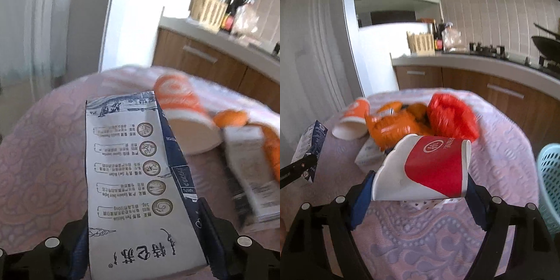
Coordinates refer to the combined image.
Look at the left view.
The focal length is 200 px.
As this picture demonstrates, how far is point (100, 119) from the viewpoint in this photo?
14.2 cm

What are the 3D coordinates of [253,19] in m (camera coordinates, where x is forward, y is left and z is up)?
(0.834, -0.617, 0.694)

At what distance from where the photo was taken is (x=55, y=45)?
838 millimetres

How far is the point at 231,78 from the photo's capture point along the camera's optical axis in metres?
0.588

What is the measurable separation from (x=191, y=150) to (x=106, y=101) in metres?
0.135

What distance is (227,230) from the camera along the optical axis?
80 millimetres

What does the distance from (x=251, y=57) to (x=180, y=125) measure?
47.6 centimetres

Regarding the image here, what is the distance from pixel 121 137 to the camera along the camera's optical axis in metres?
0.134

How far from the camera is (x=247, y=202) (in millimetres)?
179

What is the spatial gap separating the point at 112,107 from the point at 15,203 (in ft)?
0.401

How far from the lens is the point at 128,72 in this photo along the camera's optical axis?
1.195 feet

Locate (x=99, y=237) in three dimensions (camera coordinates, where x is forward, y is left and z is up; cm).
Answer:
(8.9, 2.1, -4.8)

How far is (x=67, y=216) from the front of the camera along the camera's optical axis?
0.505ft

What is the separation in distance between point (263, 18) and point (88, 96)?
1135 millimetres

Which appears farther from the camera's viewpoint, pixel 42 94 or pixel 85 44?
pixel 42 94

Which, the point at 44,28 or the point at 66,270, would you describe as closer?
the point at 66,270

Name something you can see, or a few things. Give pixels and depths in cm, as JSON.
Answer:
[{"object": "round table", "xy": [26, 166], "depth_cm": 18.0}]

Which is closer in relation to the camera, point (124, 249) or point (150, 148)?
point (124, 249)
